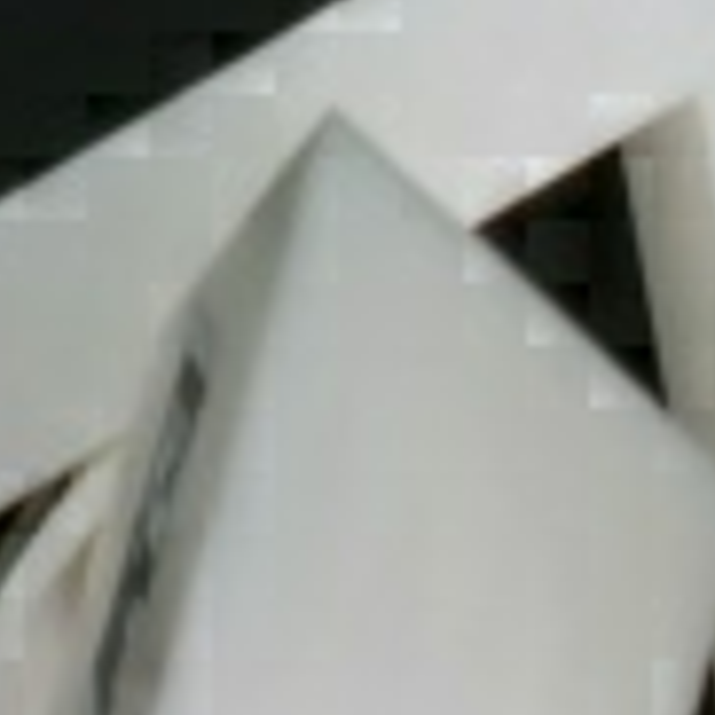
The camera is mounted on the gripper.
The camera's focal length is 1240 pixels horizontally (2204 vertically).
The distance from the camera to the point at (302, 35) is 153 mm.
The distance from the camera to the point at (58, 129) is 177 mm.
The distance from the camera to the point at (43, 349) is 148 mm.
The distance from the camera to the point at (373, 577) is 89 mm.
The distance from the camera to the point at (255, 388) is 87 mm.
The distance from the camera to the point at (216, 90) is 151 mm.
